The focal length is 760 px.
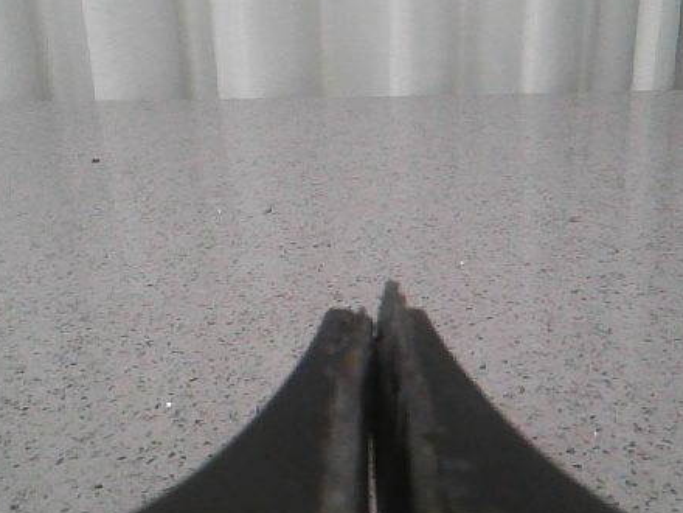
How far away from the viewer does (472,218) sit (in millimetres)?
444

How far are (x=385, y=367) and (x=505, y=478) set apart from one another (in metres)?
0.037

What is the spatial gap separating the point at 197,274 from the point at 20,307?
81 millimetres

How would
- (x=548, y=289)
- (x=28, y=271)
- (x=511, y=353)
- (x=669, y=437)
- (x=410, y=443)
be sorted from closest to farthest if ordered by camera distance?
(x=410, y=443)
(x=669, y=437)
(x=511, y=353)
(x=548, y=289)
(x=28, y=271)

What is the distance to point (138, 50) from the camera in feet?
2.480

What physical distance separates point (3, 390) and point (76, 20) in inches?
21.52

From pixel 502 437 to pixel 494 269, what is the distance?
0.305 metres

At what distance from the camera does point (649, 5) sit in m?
0.700

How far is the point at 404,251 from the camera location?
406 millimetres

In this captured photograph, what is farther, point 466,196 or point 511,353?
point 466,196

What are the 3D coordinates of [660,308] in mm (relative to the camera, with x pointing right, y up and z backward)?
(142, -23, -338)

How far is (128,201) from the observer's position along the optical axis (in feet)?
1.637

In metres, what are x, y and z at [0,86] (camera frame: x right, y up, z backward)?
(-0.345, 0.173, -0.784)

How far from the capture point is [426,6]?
71.5 cm

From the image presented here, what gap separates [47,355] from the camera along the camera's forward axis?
32.9cm

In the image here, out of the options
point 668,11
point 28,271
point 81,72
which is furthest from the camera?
point 81,72

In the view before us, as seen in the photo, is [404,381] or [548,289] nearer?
[404,381]

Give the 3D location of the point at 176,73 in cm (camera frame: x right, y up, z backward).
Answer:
(-16.8, 18.5, -77.0)

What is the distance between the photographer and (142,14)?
74.2 centimetres

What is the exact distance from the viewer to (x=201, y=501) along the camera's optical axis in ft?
0.228

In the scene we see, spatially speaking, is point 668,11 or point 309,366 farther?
point 668,11

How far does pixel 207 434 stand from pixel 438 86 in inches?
21.53
